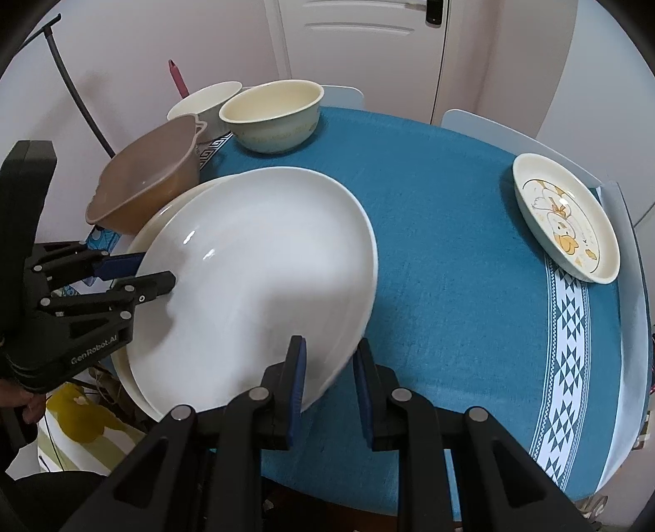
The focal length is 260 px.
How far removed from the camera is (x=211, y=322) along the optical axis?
0.463ft

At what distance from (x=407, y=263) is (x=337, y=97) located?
23.6 centimetres

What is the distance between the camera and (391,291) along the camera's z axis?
0.173m

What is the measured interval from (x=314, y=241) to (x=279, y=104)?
0.220m

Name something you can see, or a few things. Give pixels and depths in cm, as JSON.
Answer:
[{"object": "blue tablecloth", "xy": [443, 255], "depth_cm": 18.4}]

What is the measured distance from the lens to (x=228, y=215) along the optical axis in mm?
163

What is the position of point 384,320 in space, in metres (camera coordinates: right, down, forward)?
(0.037, 0.036, 0.164)

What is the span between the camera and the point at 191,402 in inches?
4.41

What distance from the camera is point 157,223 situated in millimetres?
172

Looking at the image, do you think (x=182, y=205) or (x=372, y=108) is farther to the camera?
(x=372, y=108)

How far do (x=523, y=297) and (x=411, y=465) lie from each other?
0.181m

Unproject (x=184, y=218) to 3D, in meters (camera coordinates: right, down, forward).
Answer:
(-0.099, -0.034, 0.156)

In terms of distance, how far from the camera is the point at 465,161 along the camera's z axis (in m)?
0.235

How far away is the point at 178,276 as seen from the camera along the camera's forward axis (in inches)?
6.10

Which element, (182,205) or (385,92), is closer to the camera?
(182,205)

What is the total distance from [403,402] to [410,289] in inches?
4.48

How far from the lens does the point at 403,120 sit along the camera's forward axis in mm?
272

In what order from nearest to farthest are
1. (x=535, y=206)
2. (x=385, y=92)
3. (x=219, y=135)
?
(x=535, y=206) < (x=219, y=135) < (x=385, y=92)
